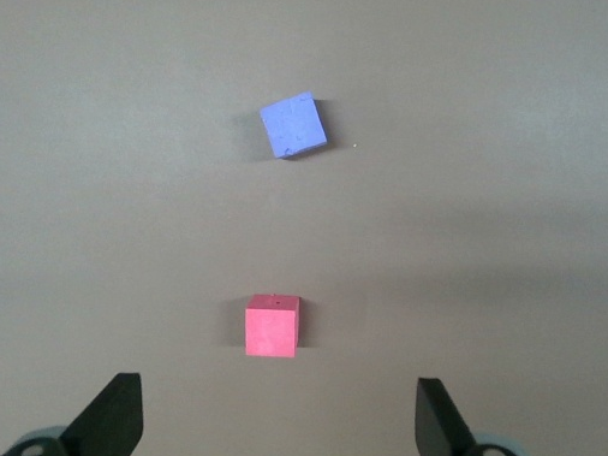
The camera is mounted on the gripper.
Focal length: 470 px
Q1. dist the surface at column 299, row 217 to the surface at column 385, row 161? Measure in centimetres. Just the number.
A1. 13

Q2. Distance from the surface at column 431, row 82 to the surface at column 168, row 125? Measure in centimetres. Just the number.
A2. 33

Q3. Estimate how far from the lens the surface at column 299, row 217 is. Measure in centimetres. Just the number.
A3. 59

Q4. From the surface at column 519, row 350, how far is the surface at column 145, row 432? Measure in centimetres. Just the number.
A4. 52

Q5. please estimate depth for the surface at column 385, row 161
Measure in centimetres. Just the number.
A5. 58

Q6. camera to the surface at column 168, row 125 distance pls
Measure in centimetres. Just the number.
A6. 59

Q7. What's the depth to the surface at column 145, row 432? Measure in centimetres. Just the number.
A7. 65

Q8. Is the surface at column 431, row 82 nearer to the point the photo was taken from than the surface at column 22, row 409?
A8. yes

